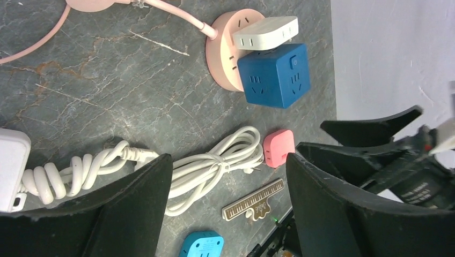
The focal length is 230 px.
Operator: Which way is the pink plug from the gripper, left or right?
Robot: right
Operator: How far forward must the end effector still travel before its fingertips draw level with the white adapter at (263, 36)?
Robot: 13.5 cm
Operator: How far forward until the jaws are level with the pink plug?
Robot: 15.3 cm
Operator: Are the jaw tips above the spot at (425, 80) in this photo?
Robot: no
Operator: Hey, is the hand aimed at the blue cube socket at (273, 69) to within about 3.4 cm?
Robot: no
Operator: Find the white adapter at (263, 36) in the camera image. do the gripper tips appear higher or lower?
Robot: lower
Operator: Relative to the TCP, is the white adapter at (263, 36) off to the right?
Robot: yes
